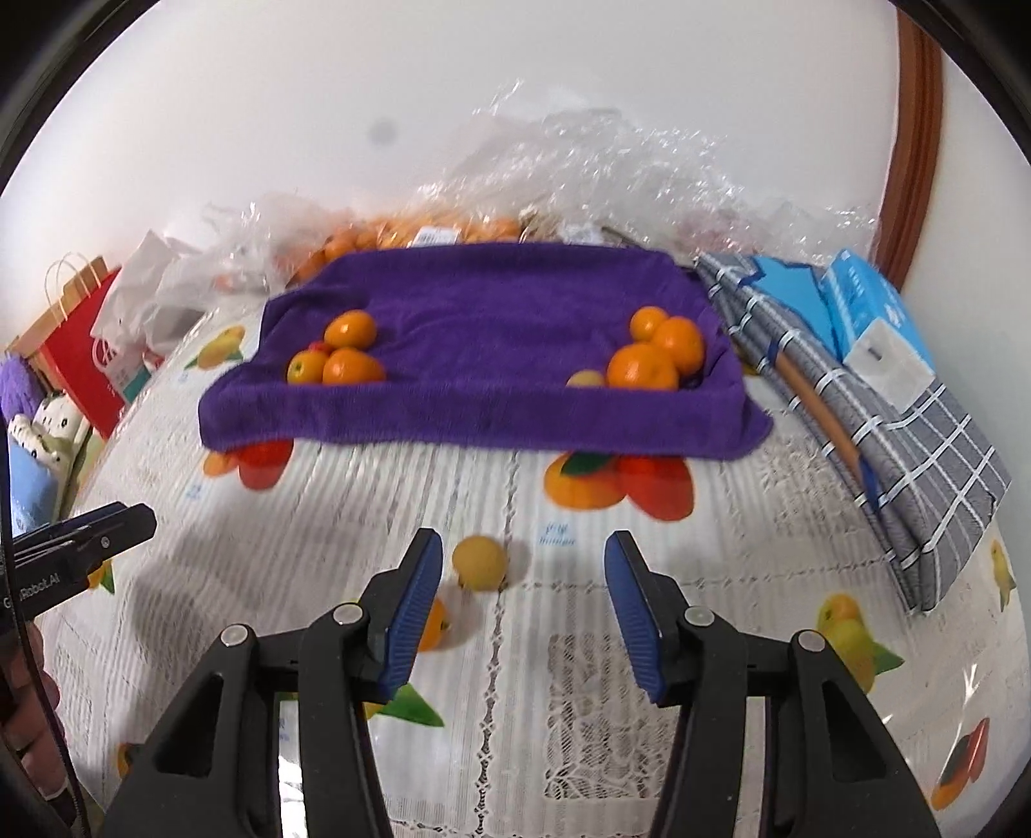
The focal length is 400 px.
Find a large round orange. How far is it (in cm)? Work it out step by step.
Location: (638, 365)
Edge pixels: (608, 364), (675, 367)
Size in the image = √((675 - 608)² + (367 - 364)²) = 67 px
Physical size ≈ 3.9 cm
Depth = focal length × physical size / size in the image = 400 × 3.9 / 67 = 23.3 cm
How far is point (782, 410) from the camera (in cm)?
24.4
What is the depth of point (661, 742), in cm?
12.0
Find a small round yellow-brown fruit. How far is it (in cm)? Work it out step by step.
Location: (477, 559)
Edge pixels: (452, 563), (507, 563)
Size in the image = 507 - 452 = 55 px
Physical size ≈ 2.4 cm
Depth = focal length × physical size / size in the image = 400 × 2.4 / 55 = 17.5 cm
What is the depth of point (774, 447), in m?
0.223
